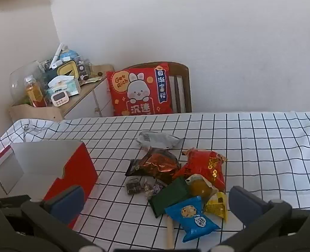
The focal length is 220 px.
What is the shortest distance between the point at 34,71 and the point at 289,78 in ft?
4.722

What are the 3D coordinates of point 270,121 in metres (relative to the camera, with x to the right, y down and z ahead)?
(0.347, -0.018, 0.605)

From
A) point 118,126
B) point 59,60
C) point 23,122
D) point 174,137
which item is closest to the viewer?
point 174,137

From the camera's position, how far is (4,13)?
873 millimetres

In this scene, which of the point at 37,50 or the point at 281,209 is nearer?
the point at 281,209

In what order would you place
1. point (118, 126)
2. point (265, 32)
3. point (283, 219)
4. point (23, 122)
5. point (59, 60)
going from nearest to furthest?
1. point (283, 219)
2. point (118, 126)
3. point (23, 122)
4. point (265, 32)
5. point (59, 60)

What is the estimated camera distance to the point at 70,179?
1.400ft

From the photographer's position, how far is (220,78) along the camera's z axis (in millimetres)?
1277

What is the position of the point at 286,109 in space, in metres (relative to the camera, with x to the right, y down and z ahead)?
(0.854, -0.118, 1.262)

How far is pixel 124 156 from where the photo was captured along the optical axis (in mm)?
596

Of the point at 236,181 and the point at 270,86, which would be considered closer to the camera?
the point at 236,181

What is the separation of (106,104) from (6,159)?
77.8 cm

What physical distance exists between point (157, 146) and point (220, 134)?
180 millimetres

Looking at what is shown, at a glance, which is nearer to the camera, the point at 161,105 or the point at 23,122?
the point at 23,122

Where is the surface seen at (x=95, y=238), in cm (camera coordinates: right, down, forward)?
(-11.5, 21.5, 37.8)

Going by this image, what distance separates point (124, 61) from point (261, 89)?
0.867 m

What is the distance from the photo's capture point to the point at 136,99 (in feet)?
4.137

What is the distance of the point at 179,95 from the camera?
131.1 centimetres

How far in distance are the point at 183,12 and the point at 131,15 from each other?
306mm

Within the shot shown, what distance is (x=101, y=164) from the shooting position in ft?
1.916

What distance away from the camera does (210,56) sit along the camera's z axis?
1225mm

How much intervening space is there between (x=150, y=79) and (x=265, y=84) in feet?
2.269

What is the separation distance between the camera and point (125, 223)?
0.403 m
